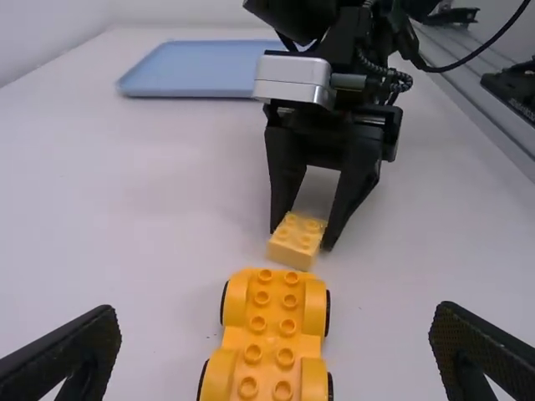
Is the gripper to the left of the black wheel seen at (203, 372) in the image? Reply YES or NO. NO
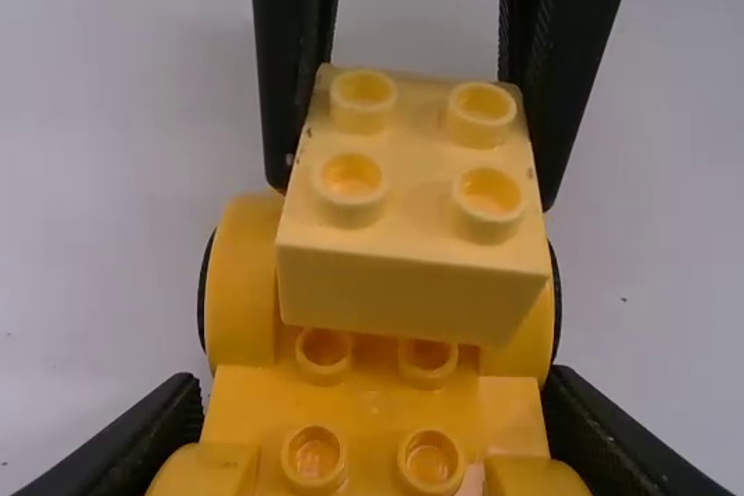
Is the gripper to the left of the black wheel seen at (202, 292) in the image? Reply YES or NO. NO
